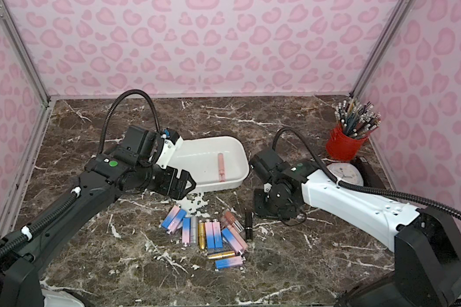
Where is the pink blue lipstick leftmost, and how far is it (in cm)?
(175, 214), 92.0 cm
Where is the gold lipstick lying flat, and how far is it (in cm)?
(214, 256), 85.5 cm
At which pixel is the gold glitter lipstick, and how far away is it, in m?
(201, 223), 0.909 m
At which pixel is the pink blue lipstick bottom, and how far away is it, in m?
(234, 261), 0.838 m
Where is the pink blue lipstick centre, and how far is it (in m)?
(213, 232), 0.886 m
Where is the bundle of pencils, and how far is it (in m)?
(360, 117), 0.924 m
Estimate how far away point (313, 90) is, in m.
1.28
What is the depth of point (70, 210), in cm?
50.0
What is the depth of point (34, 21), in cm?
103.3
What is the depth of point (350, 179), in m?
0.97
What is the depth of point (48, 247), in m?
0.46
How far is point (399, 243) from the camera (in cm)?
44.1
